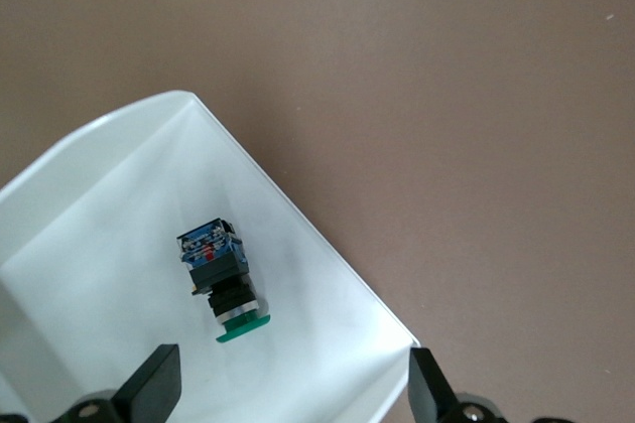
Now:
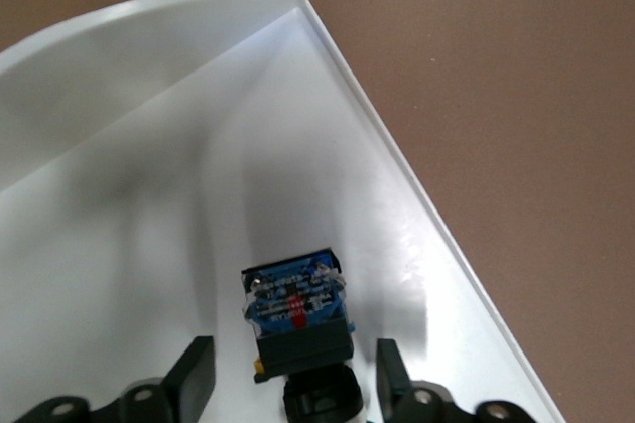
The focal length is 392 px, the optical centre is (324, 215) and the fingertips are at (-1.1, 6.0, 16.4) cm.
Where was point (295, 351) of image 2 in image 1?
[210, 272]
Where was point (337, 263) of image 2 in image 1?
[225, 224]
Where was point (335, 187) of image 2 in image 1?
[226, 190]
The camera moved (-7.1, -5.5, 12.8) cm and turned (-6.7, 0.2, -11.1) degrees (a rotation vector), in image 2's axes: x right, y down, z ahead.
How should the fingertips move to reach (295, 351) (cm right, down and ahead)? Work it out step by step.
Match in image 1: (210, 272)
Lens distortion: small
With the camera's turn undone = (210, 272) rotated by (6.7, -0.2, 11.1) degrees = (205, 203)
Parallax in y = 203 - 351 = -148 px
Pixels from centre = 203 - 215 = -12 px
Depth = (focal length * move down - pixels from centre * move ahead) / parallax = (392 * (-5.5) - (-12) * 12.8) / (-148) = (-2156 - (-153.6)) / (-148) = -2002.4 / (-148) = 13.5 cm
Right of the camera = (x - centre x) * depth / focal length = (295 - 324) * 13.5 / 392 = -1.0 cm
Down from the camera = (y - centre y) * depth / focal length = (351 - 215) * 13.5 / 392 = 4.7 cm
From the fingertips = (right, down, depth) - fingertips = (-1.0, 4.7, 13.5) - (-1.1, 6.0, 16.4) = (0.1, -1.3, -2.9) cm
Between the fingers? maybe
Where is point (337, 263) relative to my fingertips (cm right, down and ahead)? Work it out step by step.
Match in image 1: (225, 224)
Lens distortion: small
With the camera's turn undone = (225, 224) rotated by (6.7, -0.2, 11.1) degrees = (227, 159)
Parallax in x = 227 - 337 = -110 px
Pixels from centre = 227 - 324 = -97 px
Depth = (focal length * move right - pixels from centre * move ahead) / parallax = (392 * (-7.1) - (-97) * 12.8) / (-110) = (-2783.2 - (-1241.6)) / (-110) = -1541.6 / (-110) = 14.0 cm
Right of the camera = (x - centre x) * depth / focal length = (337 - 324) * 14.0 / 392 = 0.5 cm
Down from the camera = (y - centre y) * depth / focal length = (263 - 215) * 14.0 / 392 = 1.7 cm
From the fingertips = (right, down, depth) - fingertips = (0.5, 1.7, 14.0) - (-1.1, 6.0, 16.4) = (1.6, -4.3, -2.4) cm
Between the fingers? no
